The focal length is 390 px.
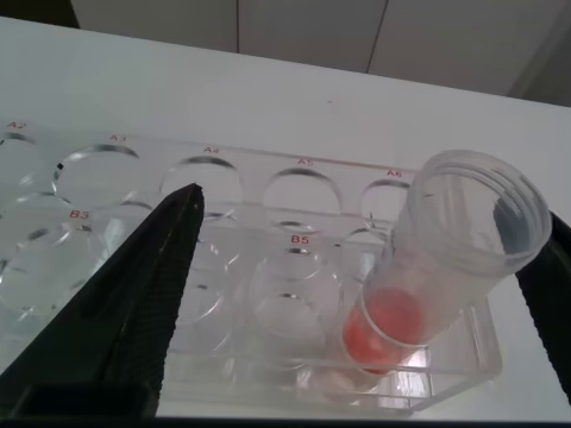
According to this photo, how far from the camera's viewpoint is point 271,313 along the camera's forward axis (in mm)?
120

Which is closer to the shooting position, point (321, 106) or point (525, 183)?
point (525, 183)

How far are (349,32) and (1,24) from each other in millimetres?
905

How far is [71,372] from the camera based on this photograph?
6.6 cm

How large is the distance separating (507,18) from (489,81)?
142mm

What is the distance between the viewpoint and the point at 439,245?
8.5 centimetres

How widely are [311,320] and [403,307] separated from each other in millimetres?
30

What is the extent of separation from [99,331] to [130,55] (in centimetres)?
27.4

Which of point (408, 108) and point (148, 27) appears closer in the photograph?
point (408, 108)

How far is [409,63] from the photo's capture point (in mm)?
997

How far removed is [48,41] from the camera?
29.6cm

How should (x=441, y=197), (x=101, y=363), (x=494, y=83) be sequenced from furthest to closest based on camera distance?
(x=494, y=83) > (x=441, y=197) > (x=101, y=363)

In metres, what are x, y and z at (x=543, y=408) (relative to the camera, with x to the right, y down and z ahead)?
(0.121, 0.091, 0.171)

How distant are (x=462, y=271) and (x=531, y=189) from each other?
2.4cm

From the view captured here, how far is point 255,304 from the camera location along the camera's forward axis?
12.0cm

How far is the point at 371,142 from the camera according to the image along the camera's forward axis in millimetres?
265

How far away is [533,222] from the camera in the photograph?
0.261 feet

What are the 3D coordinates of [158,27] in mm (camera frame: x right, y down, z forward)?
(-317, -470, 988)

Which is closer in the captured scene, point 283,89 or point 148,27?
point 283,89

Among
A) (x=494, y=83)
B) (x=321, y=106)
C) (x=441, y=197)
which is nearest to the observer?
(x=441, y=197)

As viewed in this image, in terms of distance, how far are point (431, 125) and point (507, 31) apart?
0.704m

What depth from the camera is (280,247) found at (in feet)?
0.429

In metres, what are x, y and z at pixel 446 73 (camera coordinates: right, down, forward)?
(0.407, -0.356, 0.938)
